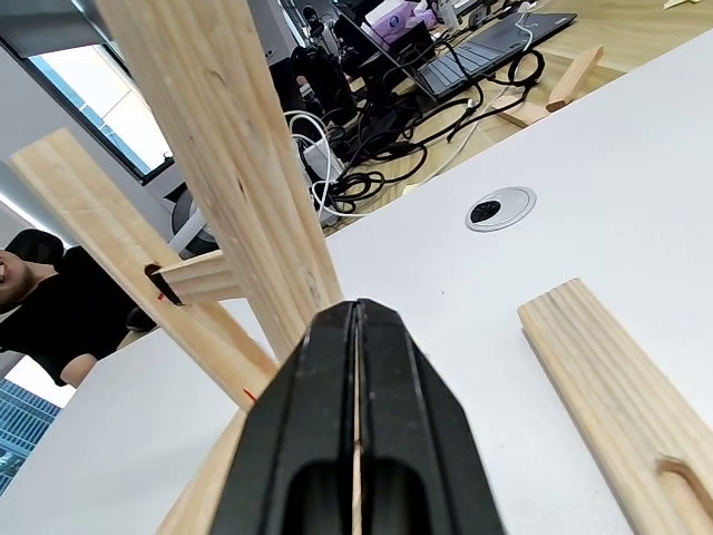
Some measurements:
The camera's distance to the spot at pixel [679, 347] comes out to 15.3 cm.
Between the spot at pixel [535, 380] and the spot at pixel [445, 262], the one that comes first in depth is the spot at pixel [535, 380].
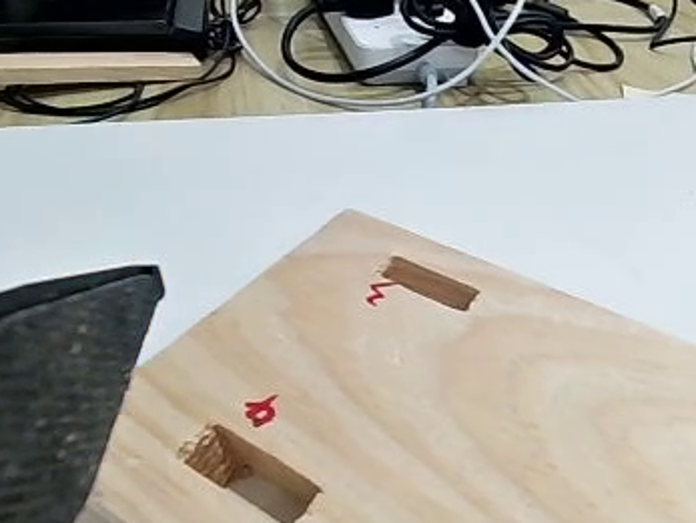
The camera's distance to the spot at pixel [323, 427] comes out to 16.1 cm.
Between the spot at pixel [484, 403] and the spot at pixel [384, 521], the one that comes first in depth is the spot at pixel [384, 521].
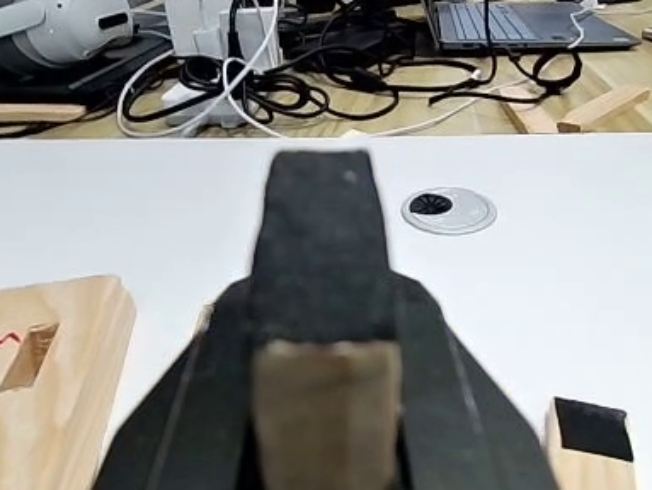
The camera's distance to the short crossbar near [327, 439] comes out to 6.0 cm.
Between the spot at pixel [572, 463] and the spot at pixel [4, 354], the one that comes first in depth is the spot at pixel [572, 463].
